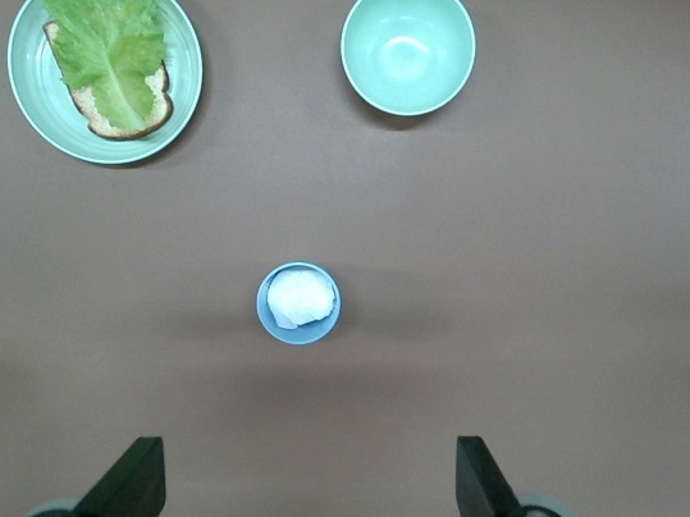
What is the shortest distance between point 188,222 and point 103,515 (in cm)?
47.1

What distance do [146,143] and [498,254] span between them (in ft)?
1.36

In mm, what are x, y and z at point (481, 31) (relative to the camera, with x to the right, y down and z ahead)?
(152, -252, 548)

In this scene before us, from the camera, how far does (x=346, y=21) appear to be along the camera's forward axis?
0.49 metres

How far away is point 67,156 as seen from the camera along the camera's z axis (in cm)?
54.6

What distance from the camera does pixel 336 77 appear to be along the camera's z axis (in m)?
0.55

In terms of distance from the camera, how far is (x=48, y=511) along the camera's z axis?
0.11 m

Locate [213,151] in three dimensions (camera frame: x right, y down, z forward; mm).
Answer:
(-147, -119, 552)

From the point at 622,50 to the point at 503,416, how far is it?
0.44 metres

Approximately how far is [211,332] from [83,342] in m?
0.15

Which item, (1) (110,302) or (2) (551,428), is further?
(2) (551,428)

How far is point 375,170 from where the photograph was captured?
56.1 centimetres

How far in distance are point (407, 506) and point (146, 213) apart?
46.8 centimetres

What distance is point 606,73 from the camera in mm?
558

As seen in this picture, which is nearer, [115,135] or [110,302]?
[115,135]

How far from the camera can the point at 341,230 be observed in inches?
22.30

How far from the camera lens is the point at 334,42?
0.54 m

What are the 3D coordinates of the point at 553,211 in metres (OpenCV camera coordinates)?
(0.241, -0.054, 0.573)

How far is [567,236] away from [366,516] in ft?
1.36

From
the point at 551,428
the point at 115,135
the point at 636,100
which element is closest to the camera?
the point at 115,135

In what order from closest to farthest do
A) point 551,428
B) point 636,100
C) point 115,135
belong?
1. point 115,135
2. point 636,100
3. point 551,428

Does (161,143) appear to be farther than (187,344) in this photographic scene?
No

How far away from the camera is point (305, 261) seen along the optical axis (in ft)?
1.86
